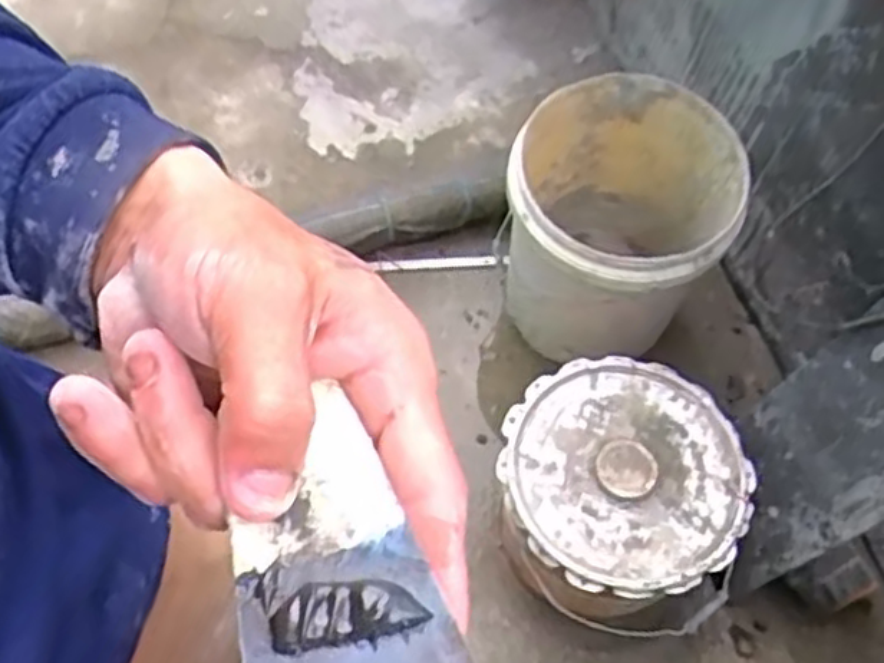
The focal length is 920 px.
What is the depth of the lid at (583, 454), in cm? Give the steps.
Endpoints: (496, 477), (757, 479)
Real size ≈ 32.1 cm
Size in the image = √((757 - 496)² + (479 - 477)²) = 261 px
Depth = focal length × real size / size in the image = 920 × 32.1 / 261 = 113.1 cm
